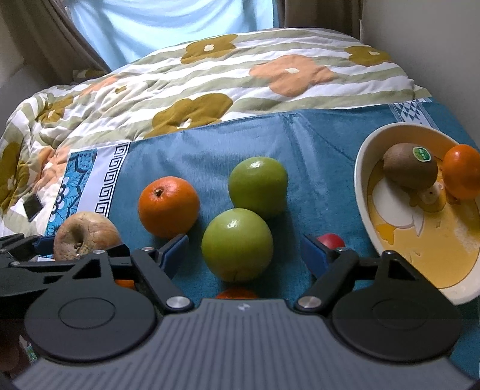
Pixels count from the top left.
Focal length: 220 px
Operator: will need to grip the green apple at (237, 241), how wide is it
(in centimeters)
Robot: 4.9cm
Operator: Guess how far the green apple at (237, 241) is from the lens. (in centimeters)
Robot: 13.6cm
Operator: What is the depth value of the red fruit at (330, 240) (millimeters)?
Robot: 155mm
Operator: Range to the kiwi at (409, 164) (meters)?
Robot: 0.164m
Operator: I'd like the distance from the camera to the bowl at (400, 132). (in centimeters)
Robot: 19.9cm
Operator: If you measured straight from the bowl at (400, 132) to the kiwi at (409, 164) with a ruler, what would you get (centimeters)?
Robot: 5.8cm
